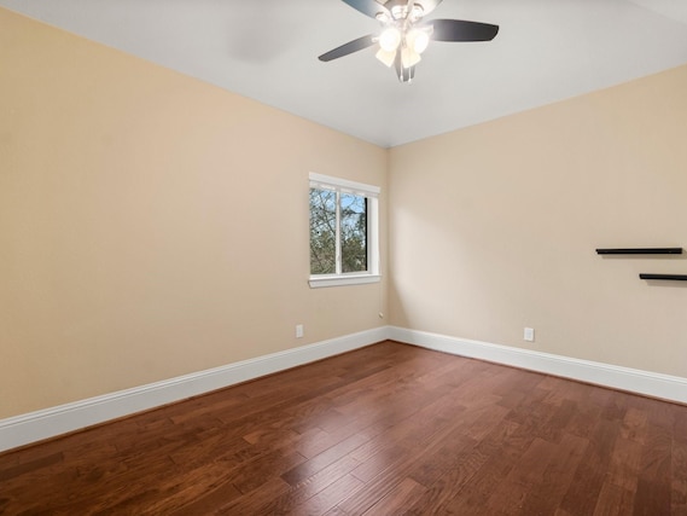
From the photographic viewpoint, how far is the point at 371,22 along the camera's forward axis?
200cm

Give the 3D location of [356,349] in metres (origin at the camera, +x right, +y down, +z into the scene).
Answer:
(0.17, 1.10, 3.89)

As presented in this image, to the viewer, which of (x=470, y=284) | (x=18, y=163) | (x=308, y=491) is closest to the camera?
(x=308, y=491)

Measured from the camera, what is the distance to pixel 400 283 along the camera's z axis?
13.9ft

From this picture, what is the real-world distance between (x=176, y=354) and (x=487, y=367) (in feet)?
9.23

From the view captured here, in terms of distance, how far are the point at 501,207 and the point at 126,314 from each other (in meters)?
3.44

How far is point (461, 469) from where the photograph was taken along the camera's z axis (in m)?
1.68

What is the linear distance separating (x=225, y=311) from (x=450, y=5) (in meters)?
2.70

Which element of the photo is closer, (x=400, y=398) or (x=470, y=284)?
(x=400, y=398)

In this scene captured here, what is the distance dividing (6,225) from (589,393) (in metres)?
4.19

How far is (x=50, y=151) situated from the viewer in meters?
2.09

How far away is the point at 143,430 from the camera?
7.05ft

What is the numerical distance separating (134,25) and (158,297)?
1.80 metres

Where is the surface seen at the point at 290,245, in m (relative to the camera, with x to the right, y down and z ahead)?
(-0.53, -0.12, 3.31)

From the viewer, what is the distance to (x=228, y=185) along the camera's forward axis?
9.45 ft

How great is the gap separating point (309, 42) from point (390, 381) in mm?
2732

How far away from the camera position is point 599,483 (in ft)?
5.03

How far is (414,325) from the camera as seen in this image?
13.3 ft

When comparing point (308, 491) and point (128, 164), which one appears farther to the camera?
point (128, 164)

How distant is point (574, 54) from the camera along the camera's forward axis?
226 centimetres

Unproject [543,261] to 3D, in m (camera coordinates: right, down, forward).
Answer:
(1.93, 0.04, 3.04)

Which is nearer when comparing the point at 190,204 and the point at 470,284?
the point at 190,204

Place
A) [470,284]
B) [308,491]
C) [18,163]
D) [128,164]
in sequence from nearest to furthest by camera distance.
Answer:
1. [308,491]
2. [18,163]
3. [128,164]
4. [470,284]
